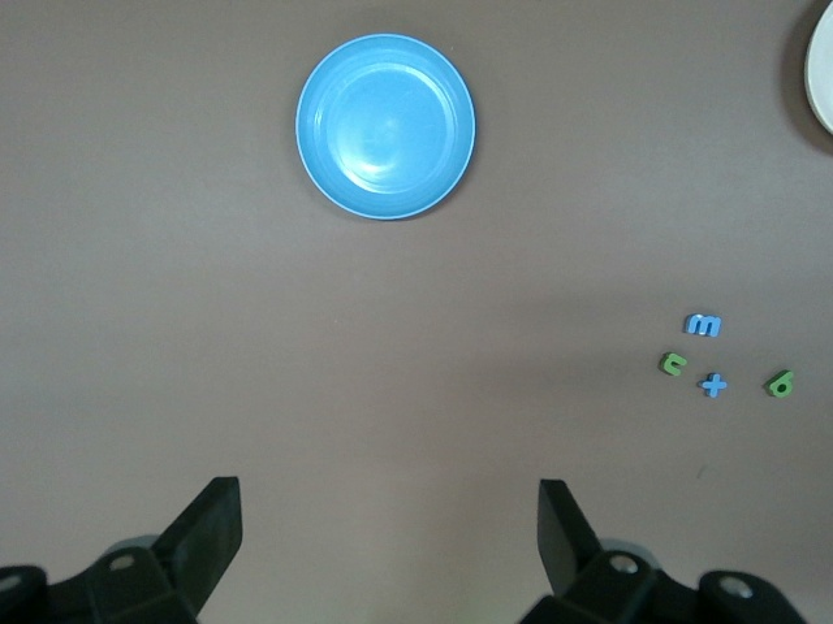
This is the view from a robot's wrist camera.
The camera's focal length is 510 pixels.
> how far away is the blue plate at <385, 109> from the small green letter at <778, 386>
Options: 13.8 inches | 23.0 inches | 38.4 inches
23.0 inches
> how wide the blue plate is?
Options: 7.9 inches | 12.4 inches
7.9 inches
> Tell me the distance from the viewpoint to the small green letter at <778, 386>.
Options: 13.3 inches | 24.4 inches
24.4 inches
